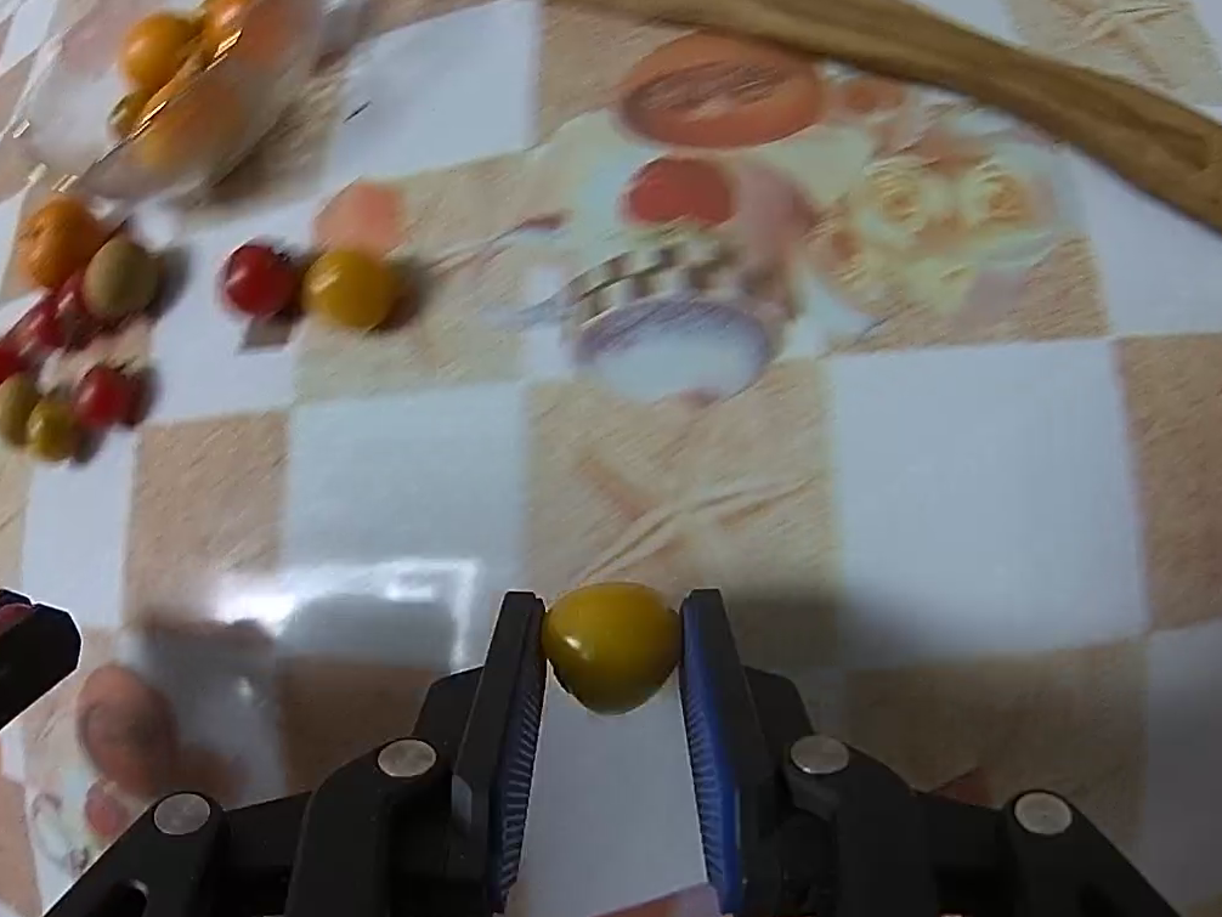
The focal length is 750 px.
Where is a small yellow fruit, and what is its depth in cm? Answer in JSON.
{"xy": [609, 638], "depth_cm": 11.1}
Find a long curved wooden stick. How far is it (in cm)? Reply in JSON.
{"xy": [1161, 145], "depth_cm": 12.9}
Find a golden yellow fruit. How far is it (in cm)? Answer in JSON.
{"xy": [345, 287], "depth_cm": 16.8}
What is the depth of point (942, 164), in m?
0.153
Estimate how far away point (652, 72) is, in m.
0.179
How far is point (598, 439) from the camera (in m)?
0.159
